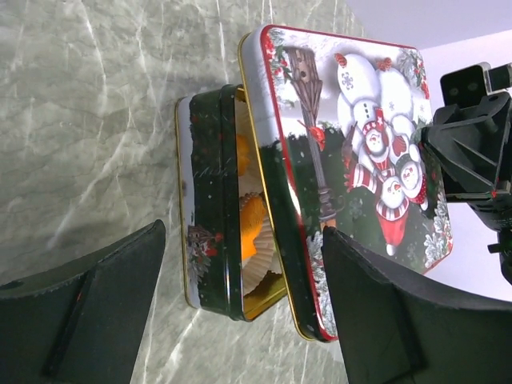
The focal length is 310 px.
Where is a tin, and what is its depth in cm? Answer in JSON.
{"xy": [218, 288], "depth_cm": 22.4}
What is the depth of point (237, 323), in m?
0.303
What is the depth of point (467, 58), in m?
0.746
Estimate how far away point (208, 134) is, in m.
0.220
